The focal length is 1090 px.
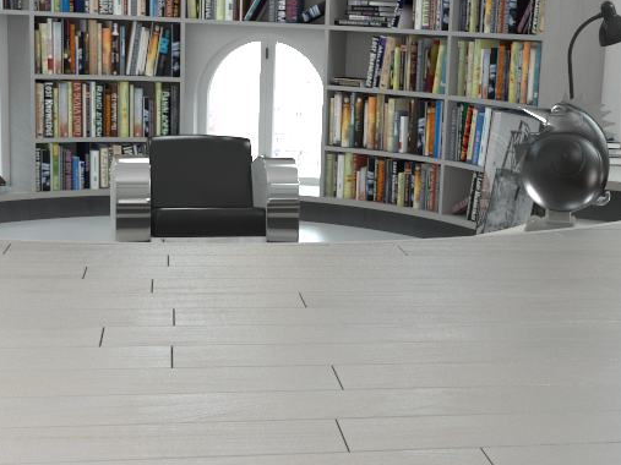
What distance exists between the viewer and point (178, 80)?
23.3ft

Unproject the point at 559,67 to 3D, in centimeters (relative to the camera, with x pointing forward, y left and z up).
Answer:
(560, -130, 86)

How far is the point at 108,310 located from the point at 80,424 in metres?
0.64

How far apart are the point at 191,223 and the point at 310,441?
3.43 metres

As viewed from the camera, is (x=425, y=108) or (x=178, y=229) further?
(x=425, y=108)

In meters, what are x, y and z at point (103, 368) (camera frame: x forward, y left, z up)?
(1.86, 0.34, -0.23)

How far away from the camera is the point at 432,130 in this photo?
6619 millimetres

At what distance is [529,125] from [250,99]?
85.0ft

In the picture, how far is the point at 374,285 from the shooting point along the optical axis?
250cm

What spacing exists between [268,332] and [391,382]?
1.17 ft

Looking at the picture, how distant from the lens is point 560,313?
2291 mm

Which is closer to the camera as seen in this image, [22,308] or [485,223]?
[22,308]

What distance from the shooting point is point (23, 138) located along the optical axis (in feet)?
22.7

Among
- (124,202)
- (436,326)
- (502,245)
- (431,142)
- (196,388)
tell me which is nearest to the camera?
(196,388)

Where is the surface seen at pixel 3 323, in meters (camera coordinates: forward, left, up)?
(2.11, 0.58, -0.17)

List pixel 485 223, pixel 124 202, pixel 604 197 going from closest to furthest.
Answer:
1. pixel 604 197
2. pixel 124 202
3. pixel 485 223

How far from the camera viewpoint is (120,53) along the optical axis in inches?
277

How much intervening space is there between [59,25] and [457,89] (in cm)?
248

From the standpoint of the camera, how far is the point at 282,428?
1.60 meters

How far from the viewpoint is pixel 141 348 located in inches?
77.9

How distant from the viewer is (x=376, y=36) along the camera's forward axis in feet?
22.5

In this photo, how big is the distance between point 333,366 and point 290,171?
10.4ft

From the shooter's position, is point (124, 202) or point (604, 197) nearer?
point (604, 197)
